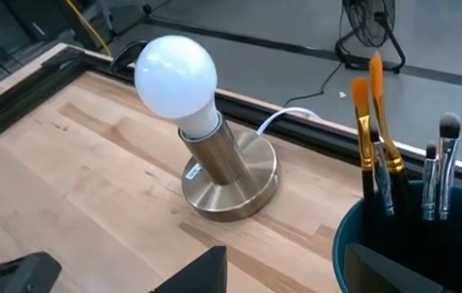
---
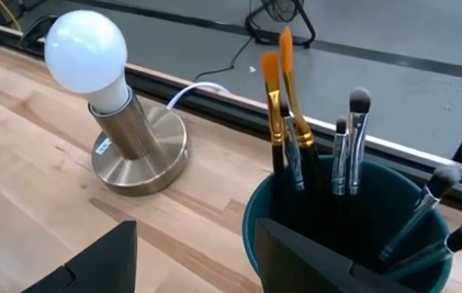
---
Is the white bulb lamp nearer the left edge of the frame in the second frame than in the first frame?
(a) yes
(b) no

a

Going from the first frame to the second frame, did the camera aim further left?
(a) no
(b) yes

a

